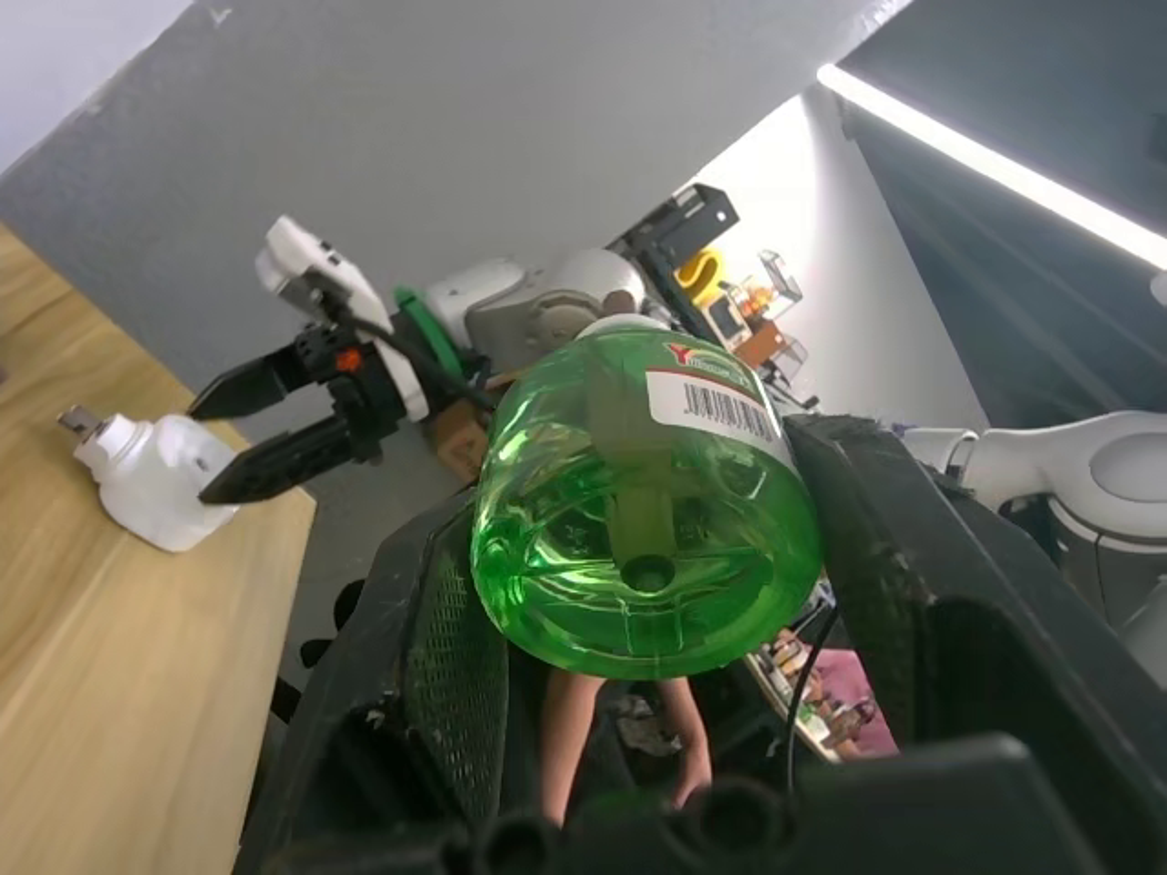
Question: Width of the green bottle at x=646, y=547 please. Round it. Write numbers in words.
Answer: Four centimetres.

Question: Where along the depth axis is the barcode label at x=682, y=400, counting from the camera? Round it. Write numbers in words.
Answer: Nine centimetres.

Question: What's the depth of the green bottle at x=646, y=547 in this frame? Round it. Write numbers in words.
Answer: Nine centimetres.

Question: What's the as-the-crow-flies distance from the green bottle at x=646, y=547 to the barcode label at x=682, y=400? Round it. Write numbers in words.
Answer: Two centimetres.

